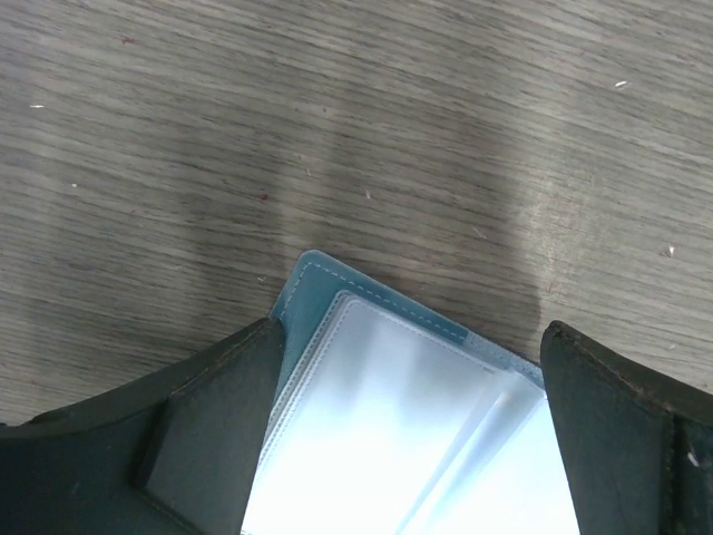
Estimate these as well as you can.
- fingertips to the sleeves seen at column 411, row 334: 0.7 centimeters
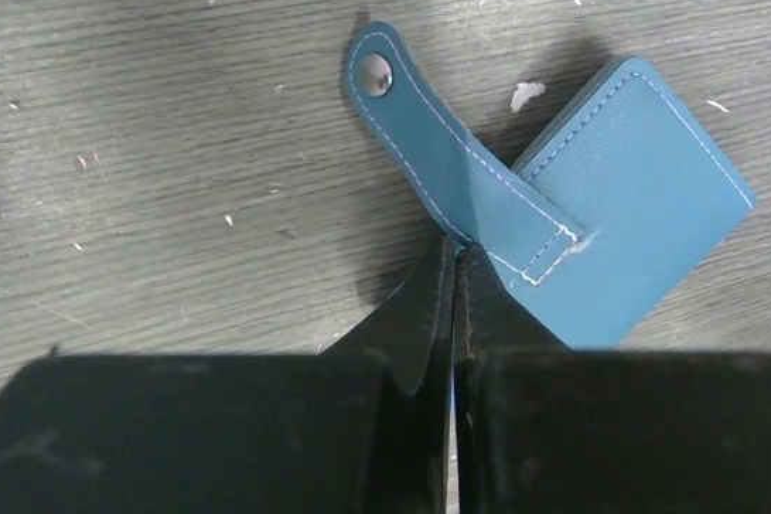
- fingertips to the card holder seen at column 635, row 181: 5.1 centimeters
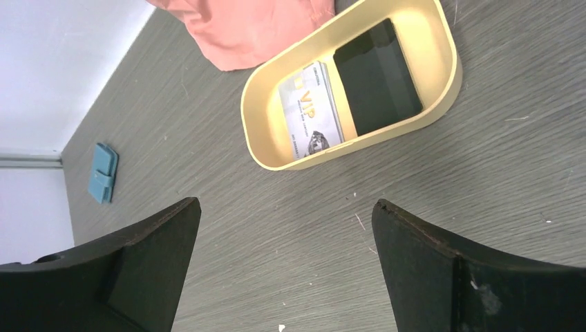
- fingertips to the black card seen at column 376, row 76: 15.8 centimeters
